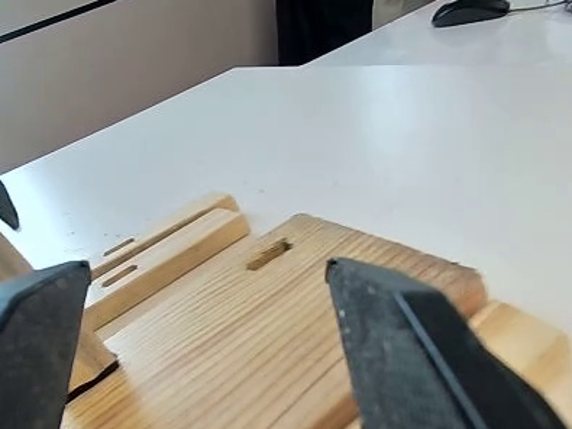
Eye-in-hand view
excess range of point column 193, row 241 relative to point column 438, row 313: 25.7 cm.
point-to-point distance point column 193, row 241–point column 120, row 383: 13.8 cm.
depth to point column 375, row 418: 8.1 cm.
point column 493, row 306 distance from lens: 20.1 cm.
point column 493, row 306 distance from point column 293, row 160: 29.2 cm.
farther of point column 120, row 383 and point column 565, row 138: Point column 565, row 138.
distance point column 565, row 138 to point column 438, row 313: 36.0 cm.
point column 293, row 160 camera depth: 46.4 cm.
